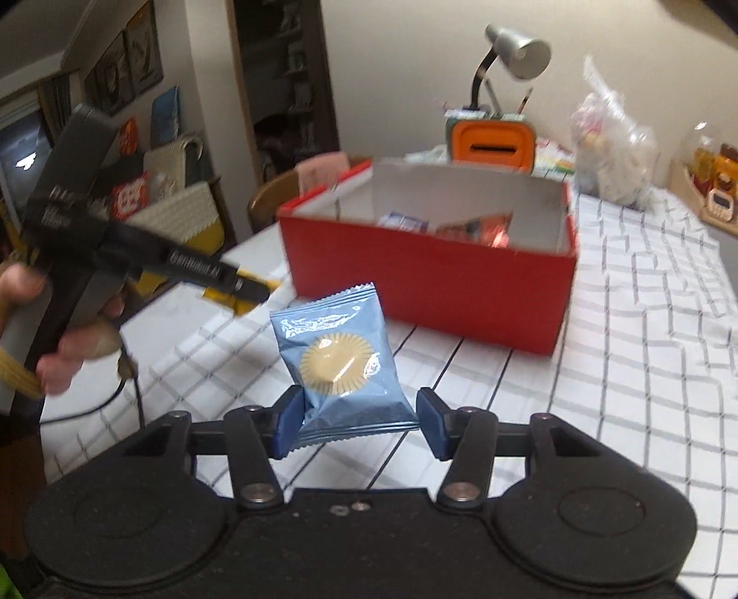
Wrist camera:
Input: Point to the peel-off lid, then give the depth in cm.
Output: I'd need a view that shows the peel-off lid, and this one doesn't.
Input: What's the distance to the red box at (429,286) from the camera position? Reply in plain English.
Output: Looking through the camera, the red box at (429,286) is about 28.7 centimetres away.
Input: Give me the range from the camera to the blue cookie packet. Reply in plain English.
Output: In this image, the depth of the blue cookie packet is roughly 14.5 centimetres.
